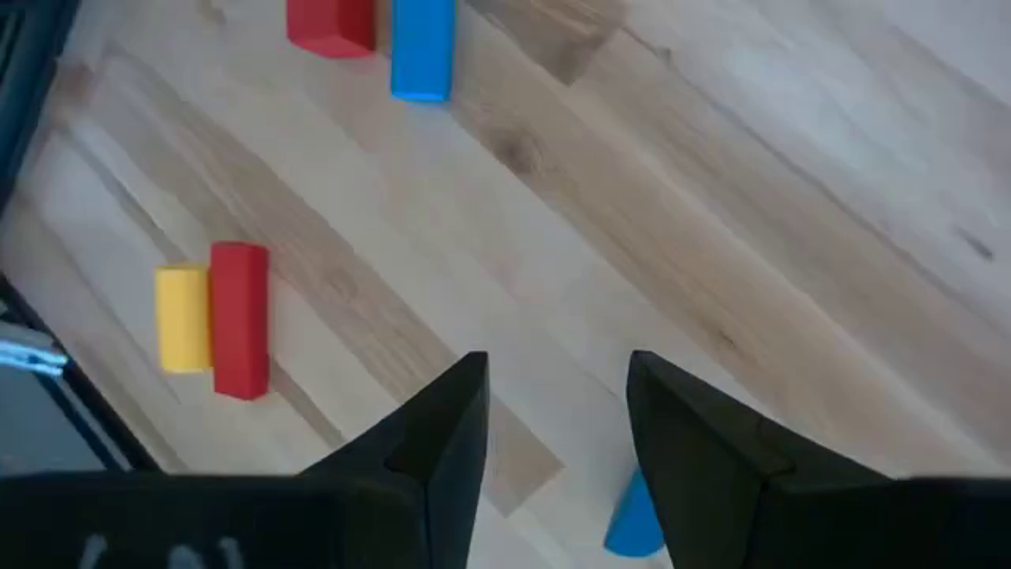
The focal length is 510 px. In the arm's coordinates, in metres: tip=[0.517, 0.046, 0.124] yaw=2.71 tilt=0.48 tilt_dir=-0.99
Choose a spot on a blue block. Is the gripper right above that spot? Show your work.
Blue block: pixel (433, 62)
Spot straight below the gripper: (650, 303)
Offset right in the picture: about -0.095 m
Offset up in the picture: about 0.106 m
Picture right, in the arm's axes = (cos(yaw), sin(yaw)) = (cos(2.71), sin(2.71)) = (-0.908, 0.418)
Picture up, in the arm's axes = (-sin(yaw), cos(yaw)) = (-0.418, -0.908)
Move = offset right * picture right + offset up * picture up = -0.095 * (-0.908, 0.418) + 0.106 * (-0.418, -0.908) = (0.042, -0.136) m
New position = tip + move = (0.517, 0.046) + (0.042, -0.136) = (0.559, -0.090) m
Distance to move = sqrt(0.042^2 + (-0.136)^2) = 0.142 m
Lined up (within 0.02 m)? 0.142 >= 0.02, so no
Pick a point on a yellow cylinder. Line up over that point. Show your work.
Yellow cylinder: pixel (180, 278)
Spot straight below the gripper: (650, 303)
Offset right in the picture: about -0.255 m
Offset up in the picture: about 0.003 m
Picture right, in the arm's axes = (cos(yaw), sin(yaw)) = (cos(2.71), sin(2.71)) = (-0.908, 0.418)
Picture up, in the arm's axes = (-sin(yaw), cos(yaw)) = (-0.418, -0.908)
Move = offset right * picture right + offset up * picture up = -0.255 * (-0.908, 0.418) + 0.003 * (-0.418, -0.908) = (0.230, -0.109) m
New position = tip + move = (0.517, 0.046) + (0.230, -0.109) = (0.747, -0.063) m
Distance to move = sqrt(0.230^2 + (-0.109)^2) = 0.255 m
Lined up to begin with (within 0.02 m)? 0.255 >= 0.02, so no
